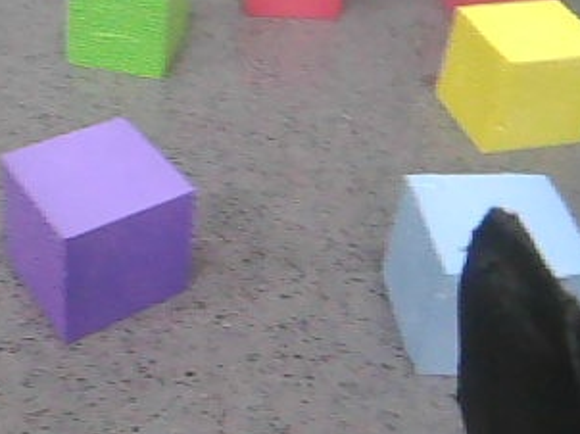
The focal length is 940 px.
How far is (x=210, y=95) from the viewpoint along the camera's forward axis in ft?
1.772

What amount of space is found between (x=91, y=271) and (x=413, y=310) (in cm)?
13.4

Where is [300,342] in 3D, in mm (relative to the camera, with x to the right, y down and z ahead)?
(4, 53, 408)

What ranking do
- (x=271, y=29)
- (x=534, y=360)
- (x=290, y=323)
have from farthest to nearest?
(x=271, y=29)
(x=290, y=323)
(x=534, y=360)

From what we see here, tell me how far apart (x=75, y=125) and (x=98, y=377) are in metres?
0.172

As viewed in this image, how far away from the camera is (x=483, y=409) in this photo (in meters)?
0.109

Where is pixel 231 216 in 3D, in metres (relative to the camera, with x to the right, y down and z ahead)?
(-0.029, 0.000, 0.463)

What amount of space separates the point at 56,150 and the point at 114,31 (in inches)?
6.31

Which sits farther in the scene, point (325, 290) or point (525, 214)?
point (325, 290)

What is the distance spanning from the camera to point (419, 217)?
392mm

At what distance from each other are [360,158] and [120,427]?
0.688ft

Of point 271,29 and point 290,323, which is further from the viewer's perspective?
point 271,29

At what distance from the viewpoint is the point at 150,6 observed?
1.687ft

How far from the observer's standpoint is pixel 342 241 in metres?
0.458

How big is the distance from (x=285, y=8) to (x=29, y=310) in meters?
0.301

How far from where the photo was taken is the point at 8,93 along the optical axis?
52.0 cm

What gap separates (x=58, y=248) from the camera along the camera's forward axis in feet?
1.177

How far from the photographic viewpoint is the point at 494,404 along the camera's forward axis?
0.348ft

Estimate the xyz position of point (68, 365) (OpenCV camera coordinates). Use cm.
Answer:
(-9.0, 6.0, 38.2)

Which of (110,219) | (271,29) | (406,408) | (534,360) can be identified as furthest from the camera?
(271,29)

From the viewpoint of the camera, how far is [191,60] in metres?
0.567

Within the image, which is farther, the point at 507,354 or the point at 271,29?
the point at 271,29
